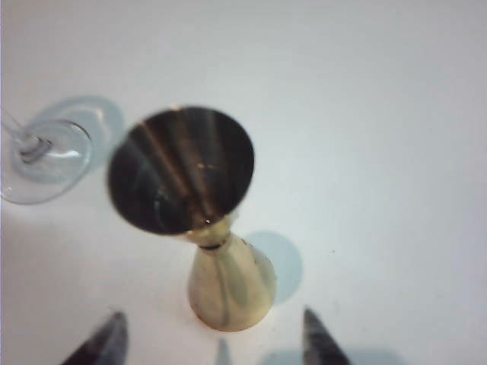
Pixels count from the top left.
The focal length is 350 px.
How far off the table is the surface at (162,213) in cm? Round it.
10 centimeters
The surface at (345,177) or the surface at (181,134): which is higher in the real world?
The surface at (181,134)
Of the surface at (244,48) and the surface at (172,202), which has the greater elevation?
The surface at (172,202)
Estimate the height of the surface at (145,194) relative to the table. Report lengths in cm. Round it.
11 centimeters
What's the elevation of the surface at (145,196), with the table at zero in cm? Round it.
11 centimeters
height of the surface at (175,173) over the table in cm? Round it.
11 centimeters
